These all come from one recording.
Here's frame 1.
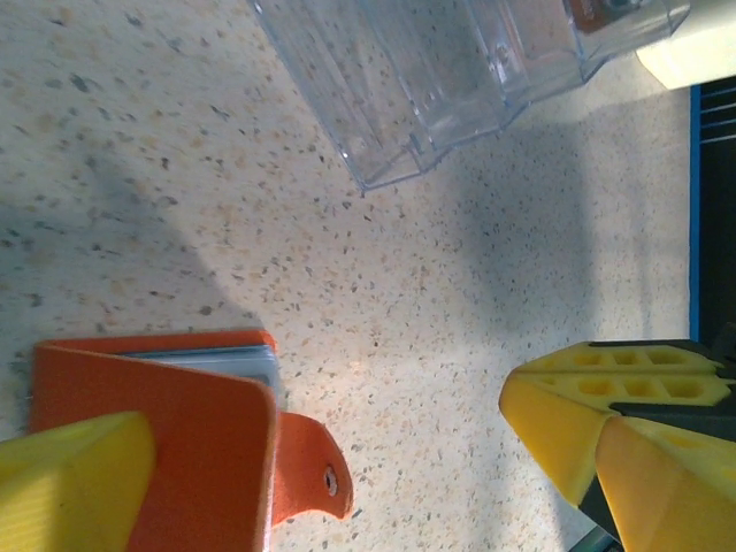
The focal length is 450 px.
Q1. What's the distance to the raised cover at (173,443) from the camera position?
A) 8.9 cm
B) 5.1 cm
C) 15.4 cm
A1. A

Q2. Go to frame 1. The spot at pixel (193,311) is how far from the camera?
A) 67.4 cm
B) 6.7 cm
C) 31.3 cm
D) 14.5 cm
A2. D

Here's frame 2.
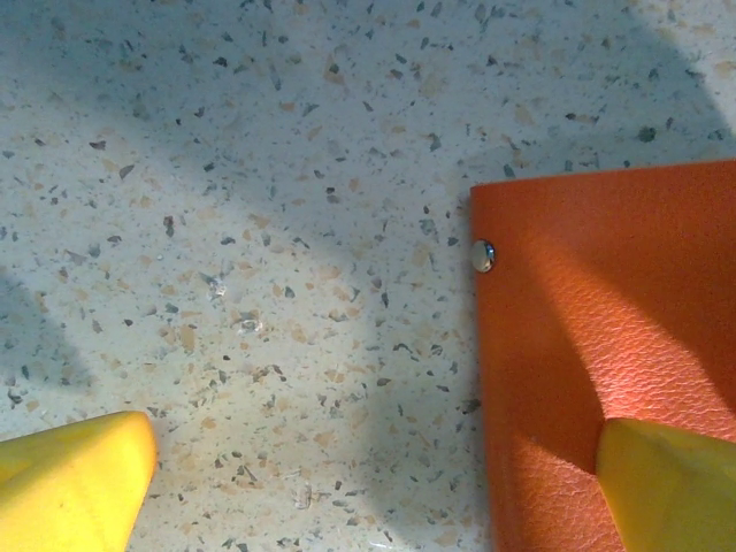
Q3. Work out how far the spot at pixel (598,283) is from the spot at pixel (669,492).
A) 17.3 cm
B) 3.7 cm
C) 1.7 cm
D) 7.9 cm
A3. B

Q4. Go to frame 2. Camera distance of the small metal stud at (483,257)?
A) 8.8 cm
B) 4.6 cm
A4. A

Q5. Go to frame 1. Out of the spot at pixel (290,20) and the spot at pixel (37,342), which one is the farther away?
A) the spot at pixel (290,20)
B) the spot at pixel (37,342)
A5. A

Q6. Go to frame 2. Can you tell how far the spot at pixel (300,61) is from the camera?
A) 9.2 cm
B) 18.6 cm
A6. A

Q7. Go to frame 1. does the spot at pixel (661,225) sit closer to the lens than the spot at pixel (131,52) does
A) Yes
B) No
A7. B

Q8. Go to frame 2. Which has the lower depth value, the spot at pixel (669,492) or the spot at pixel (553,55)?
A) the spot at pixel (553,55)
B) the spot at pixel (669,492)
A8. B

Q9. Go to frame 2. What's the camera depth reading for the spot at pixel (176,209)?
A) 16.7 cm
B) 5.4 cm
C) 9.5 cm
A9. C

